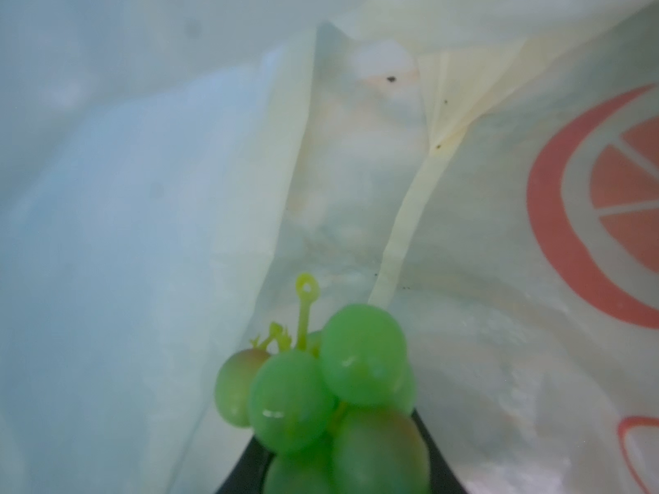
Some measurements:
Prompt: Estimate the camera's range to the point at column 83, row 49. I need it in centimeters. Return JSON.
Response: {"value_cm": 21.2}

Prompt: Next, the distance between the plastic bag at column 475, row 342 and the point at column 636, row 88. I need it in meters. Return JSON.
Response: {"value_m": 0.086}

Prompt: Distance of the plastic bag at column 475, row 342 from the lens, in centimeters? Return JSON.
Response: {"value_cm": 9.8}

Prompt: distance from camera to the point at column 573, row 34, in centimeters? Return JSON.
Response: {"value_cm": 8.4}

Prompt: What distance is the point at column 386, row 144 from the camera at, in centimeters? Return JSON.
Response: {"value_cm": 10.9}

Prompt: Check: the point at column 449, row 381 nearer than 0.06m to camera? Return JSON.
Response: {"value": false}

